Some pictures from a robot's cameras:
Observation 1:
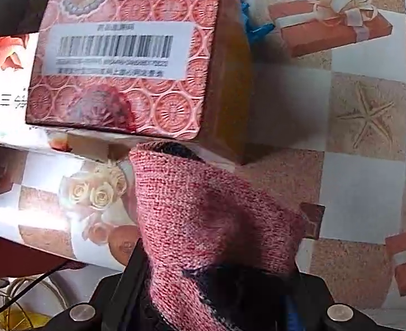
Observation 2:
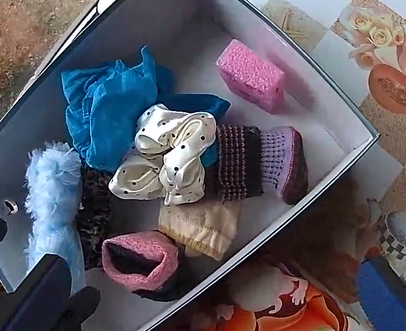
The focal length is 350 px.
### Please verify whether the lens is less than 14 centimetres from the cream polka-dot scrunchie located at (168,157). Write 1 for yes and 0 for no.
0

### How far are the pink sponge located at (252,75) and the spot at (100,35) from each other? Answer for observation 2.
Around 12.6 centimetres

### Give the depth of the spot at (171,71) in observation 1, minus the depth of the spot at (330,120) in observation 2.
-14.2 centimetres

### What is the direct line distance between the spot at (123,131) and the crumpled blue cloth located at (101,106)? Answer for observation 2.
Around 2.3 centimetres

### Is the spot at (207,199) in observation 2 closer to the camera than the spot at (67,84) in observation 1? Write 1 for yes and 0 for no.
0

